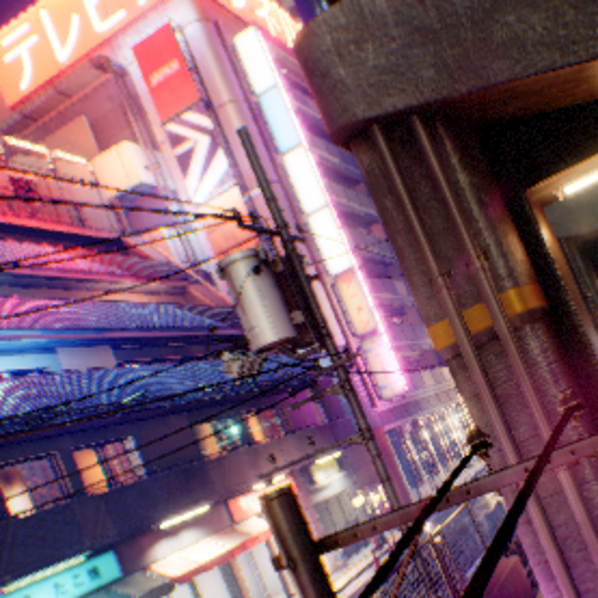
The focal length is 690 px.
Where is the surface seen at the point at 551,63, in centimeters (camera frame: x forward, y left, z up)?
(792, -296, 273)

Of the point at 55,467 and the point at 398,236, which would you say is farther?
the point at 55,467

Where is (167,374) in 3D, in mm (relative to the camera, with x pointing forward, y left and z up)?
(23109, 3895, -2488)

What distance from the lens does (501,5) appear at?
8230mm

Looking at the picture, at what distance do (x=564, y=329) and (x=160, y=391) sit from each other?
15.0 m

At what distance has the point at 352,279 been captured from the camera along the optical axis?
36.0 metres

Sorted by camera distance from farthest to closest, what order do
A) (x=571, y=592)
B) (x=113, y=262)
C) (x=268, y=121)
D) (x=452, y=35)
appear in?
1. (x=268, y=121)
2. (x=113, y=262)
3. (x=452, y=35)
4. (x=571, y=592)

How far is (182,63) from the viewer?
37983 millimetres

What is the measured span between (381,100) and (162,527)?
15.3 m

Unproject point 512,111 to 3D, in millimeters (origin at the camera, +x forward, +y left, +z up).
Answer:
(9103, -2874, 2490)

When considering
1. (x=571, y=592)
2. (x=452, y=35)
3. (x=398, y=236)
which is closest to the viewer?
(x=571, y=592)

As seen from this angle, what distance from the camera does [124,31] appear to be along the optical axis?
4079 cm

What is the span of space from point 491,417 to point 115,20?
37.9 m

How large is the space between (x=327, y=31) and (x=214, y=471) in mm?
15121

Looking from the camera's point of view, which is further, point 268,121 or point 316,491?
point 268,121

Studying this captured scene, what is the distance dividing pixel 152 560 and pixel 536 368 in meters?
14.4

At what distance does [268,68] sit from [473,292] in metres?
32.3

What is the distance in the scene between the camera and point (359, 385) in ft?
113

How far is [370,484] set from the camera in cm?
3336

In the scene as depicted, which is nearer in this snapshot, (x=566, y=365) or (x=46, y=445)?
(x=566, y=365)

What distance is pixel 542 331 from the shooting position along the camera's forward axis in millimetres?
8593

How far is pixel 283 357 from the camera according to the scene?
29795 mm

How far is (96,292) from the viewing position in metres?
29.5
